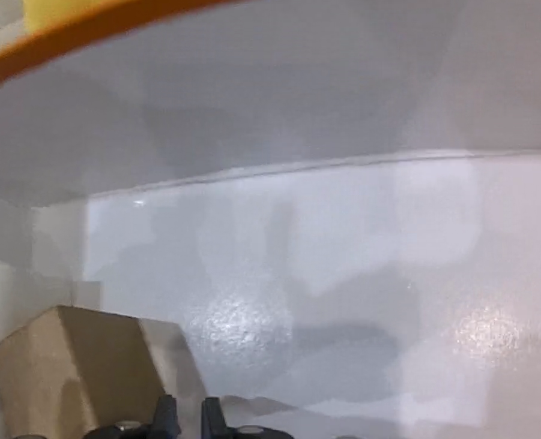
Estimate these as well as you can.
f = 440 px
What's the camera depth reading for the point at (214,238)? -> 187 mm
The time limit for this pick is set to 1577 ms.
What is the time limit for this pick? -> 1577 ms
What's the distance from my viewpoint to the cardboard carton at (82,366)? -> 135 mm
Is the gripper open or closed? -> Slightly open
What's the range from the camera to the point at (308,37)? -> 106 mm
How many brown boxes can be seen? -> There is one brown box.
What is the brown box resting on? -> The brown box is on a shiny white surface.
